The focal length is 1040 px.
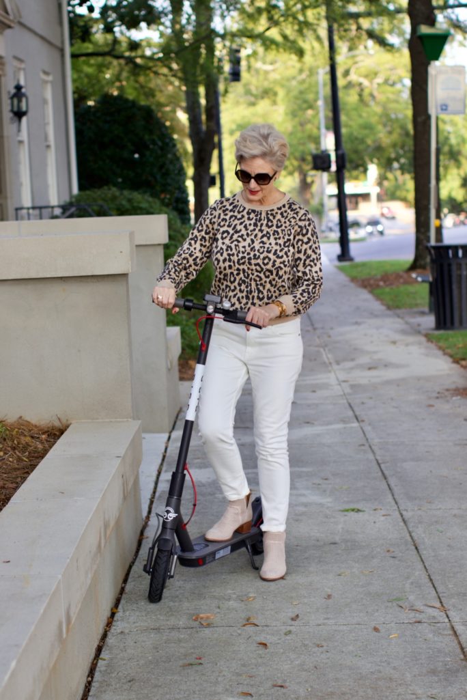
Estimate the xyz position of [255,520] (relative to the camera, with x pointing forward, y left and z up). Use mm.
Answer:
(4871, -104, -801)

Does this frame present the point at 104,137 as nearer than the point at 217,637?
No

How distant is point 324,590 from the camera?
4500 millimetres

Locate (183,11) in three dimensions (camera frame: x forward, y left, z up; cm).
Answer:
(2016, 97, 658)

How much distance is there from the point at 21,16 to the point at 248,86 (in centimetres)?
5727

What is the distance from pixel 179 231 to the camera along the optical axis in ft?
45.2

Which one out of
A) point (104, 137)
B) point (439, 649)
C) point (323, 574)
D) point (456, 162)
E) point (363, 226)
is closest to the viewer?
point (439, 649)

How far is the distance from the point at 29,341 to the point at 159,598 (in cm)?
146

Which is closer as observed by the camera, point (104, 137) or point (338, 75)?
point (104, 137)

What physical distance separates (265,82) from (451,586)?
217ft

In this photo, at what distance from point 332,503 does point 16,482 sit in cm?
196

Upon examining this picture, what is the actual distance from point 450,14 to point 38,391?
22296 mm

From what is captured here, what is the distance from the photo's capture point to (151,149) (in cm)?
2022

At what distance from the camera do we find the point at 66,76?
59.5 ft

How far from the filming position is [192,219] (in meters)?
33.3

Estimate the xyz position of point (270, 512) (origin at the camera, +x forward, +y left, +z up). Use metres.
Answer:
(4.66, -0.16, -0.73)

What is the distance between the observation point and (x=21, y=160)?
15.7 meters

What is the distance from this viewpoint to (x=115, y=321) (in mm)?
5031

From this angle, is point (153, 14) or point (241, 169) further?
point (153, 14)

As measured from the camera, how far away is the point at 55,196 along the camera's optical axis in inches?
684

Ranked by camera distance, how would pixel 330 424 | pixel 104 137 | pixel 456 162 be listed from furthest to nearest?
pixel 456 162, pixel 104 137, pixel 330 424

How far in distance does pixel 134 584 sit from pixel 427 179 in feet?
62.0

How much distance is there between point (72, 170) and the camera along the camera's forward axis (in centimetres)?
1797
